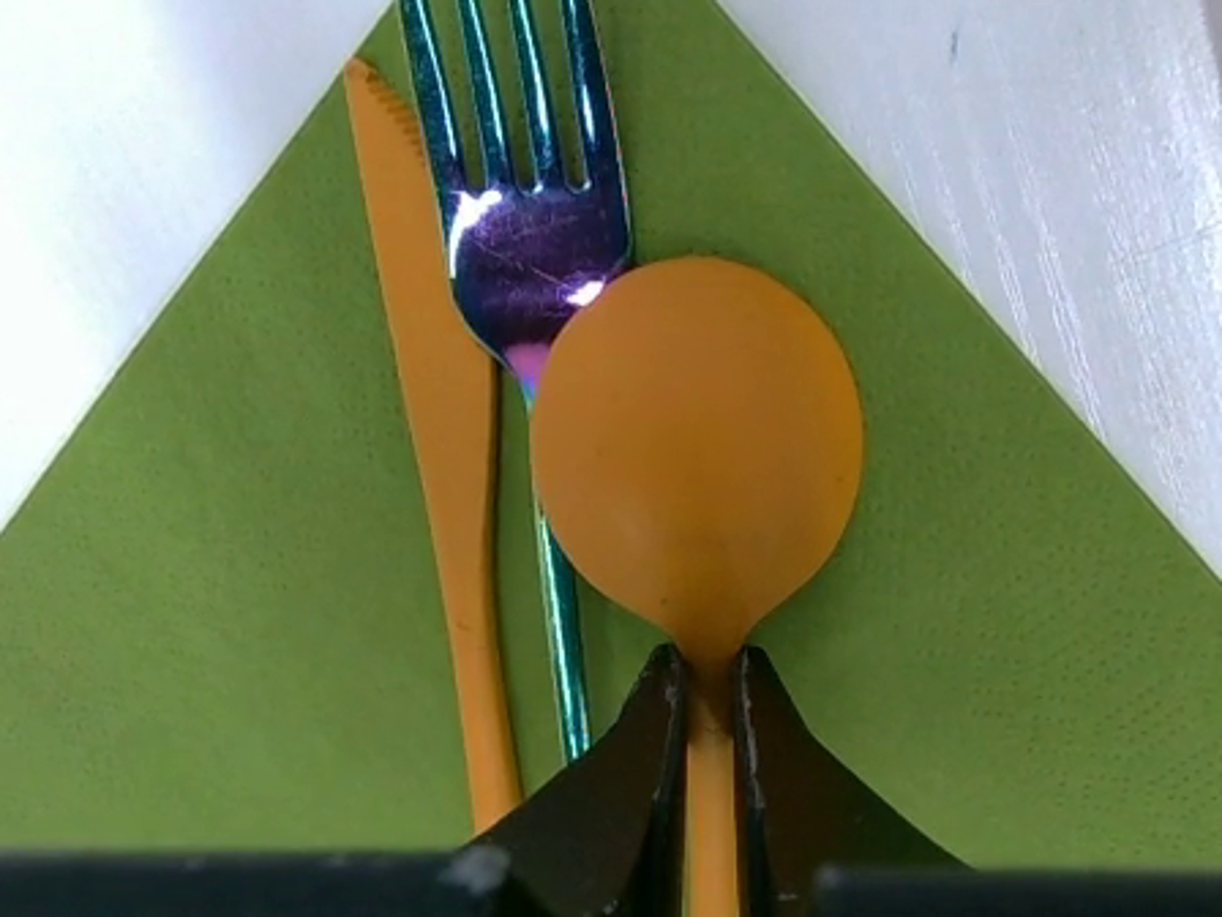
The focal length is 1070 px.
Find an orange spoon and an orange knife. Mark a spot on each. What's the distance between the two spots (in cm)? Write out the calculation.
Orange spoon: at (694, 457), depth ≈ 13.1 cm
Orange knife: at (440, 443), depth ≈ 14.6 cm
Gap across the image ≈ 3.5 cm
Depth gap = 14.6 − 13.1 = 1.5 cm
Straight-line distance = √(gap across the image² + depth gap²) = √(3.5² + 1.5²) = 3.8 cm
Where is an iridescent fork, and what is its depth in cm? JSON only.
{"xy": [511, 200], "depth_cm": 13.2}
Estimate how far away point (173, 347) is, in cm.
15.2
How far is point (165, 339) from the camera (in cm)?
15.2
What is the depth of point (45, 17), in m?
0.139
